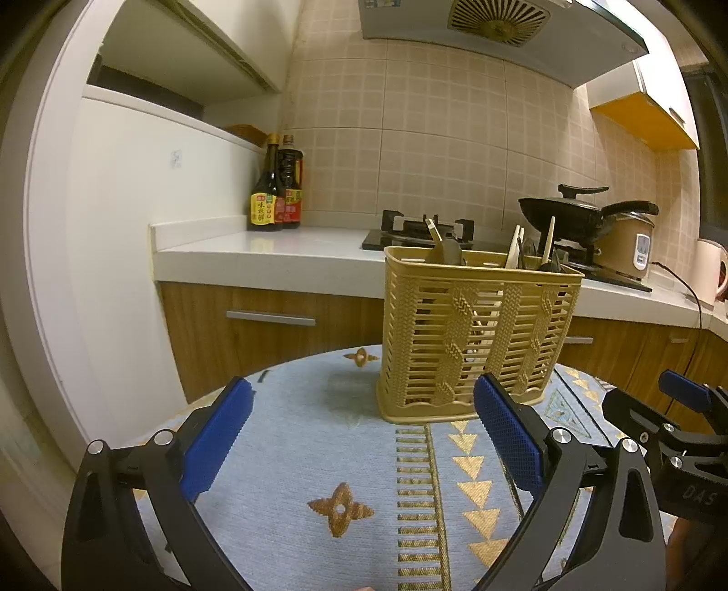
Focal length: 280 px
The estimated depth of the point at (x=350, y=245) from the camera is 473 mm.
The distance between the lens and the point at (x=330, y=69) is 737 mm.
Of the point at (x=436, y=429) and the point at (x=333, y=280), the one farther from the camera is the point at (x=333, y=280).
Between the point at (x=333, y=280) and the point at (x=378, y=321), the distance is 84 mm.
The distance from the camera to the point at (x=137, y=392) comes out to 332 mm.
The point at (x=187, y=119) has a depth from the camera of 368 mm.
